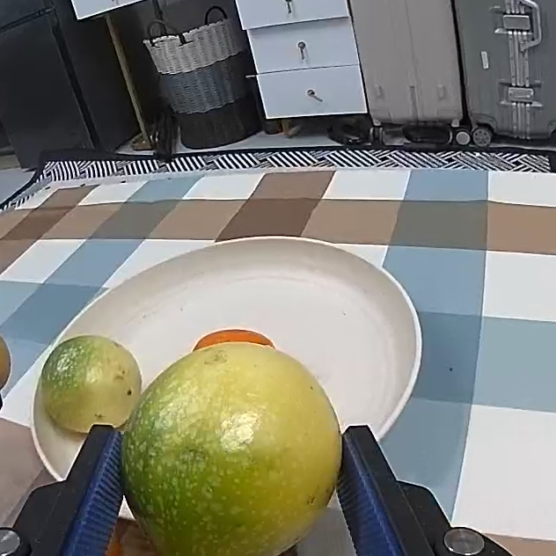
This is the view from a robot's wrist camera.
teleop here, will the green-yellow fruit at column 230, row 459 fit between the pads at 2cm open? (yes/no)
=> no
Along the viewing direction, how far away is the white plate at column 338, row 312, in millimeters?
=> 320mm
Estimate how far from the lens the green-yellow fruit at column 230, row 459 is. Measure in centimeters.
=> 11cm
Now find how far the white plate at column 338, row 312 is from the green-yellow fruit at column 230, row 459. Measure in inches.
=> 9in
